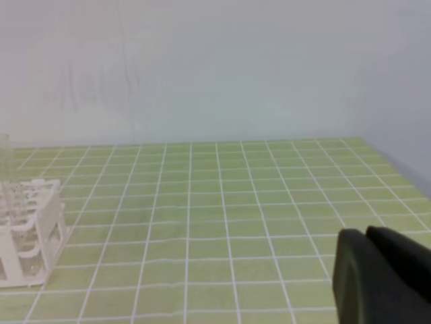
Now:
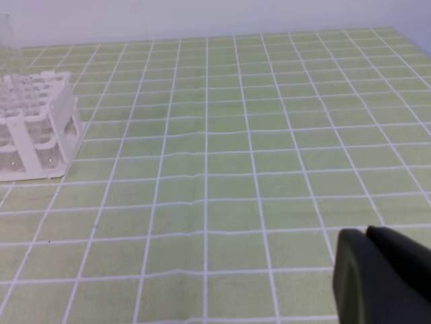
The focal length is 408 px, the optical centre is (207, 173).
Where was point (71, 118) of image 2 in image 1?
[56, 224]
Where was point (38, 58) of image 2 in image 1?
[28, 159]
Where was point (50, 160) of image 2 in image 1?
[32, 267]
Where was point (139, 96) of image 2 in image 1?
[124, 200]
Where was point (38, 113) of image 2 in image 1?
[25, 222]
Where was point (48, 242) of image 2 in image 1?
out of view
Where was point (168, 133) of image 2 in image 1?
[150, 238]
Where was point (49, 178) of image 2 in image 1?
[29, 286]
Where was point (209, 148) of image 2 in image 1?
[190, 255]
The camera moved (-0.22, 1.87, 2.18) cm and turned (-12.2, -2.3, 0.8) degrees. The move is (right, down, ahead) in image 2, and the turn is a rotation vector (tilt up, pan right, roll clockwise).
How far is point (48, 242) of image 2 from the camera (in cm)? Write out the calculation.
Match in image 1: out of view, so can't triangulate
Depth by eye ≈ 33.2 cm
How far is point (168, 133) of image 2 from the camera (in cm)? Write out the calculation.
Match in image 1: (150, 238)
Lens distortion: small
Without the rotation = (150, 238) rotated by (12.2, 2.3, -0.8) degrees = (168, 151)
Parallax in y = 151 - 133 = 18 px
Pixels from centre = 151 - 173 = -22 px
Depth = (focal length × move down - pixels from centre × move ahead) / parallax = (408 × 1.87 - (-22) × 2.18) / 18 = (762.96 - (-47.96)) / 18 = 810.92 / 18 = 45.1 cm
